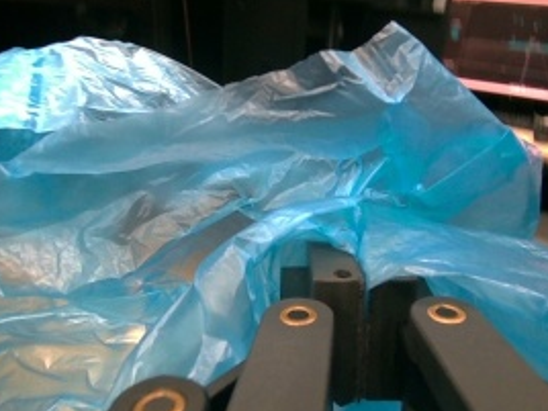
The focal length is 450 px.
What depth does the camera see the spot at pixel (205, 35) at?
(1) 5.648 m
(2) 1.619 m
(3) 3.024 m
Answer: 2
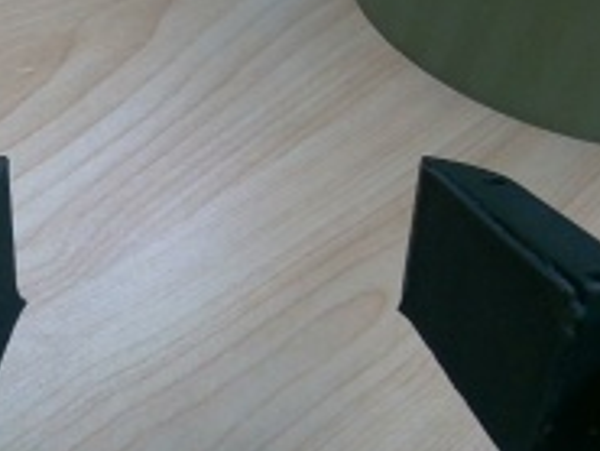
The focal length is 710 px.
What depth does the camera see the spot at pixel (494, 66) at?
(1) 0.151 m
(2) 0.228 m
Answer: 2
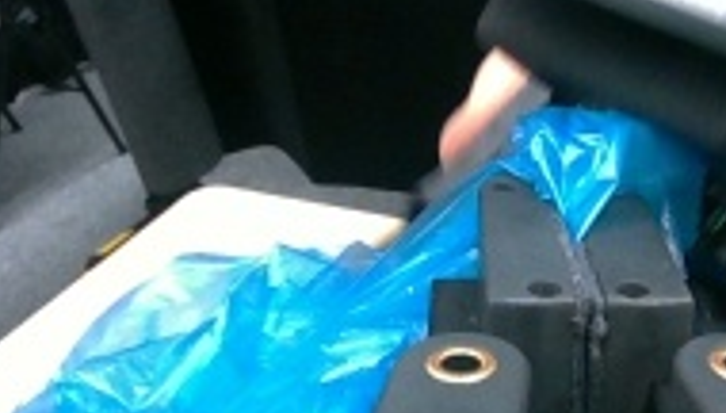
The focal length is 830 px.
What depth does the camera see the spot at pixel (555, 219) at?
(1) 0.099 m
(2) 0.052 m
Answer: 1
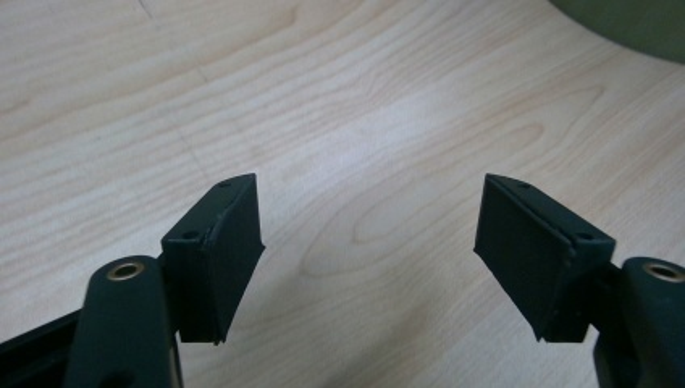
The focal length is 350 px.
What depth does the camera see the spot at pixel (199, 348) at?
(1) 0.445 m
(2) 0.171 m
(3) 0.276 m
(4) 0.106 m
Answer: 4
